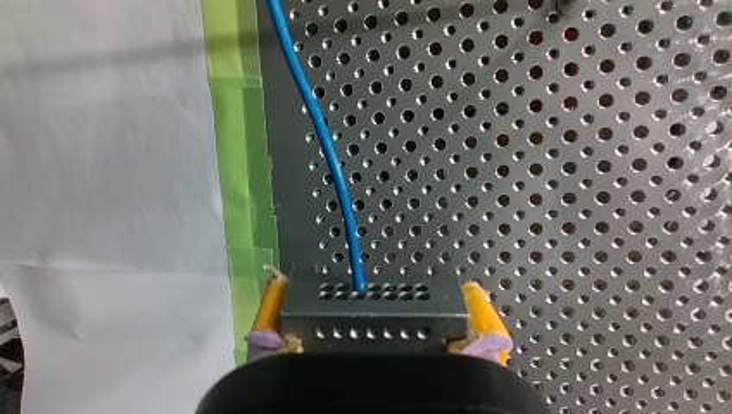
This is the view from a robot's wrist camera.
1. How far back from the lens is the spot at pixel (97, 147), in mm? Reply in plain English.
The distance from the camera to the spot at pixel (97, 147) is 424 mm.
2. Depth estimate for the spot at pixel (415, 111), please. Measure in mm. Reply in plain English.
The spot at pixel (415, 111) has a depth from the camera of 342 mm.
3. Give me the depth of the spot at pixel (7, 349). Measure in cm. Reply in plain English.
The spot at pixel (7, 349) sits 54.7 cm from the camera.
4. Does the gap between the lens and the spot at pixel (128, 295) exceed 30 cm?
Yep.
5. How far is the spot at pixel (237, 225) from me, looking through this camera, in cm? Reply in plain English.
From the viewpoint of this photo, the spot at pixel (237, 225) is 39.9 cm away.
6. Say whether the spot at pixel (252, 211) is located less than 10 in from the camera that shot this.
Nope.
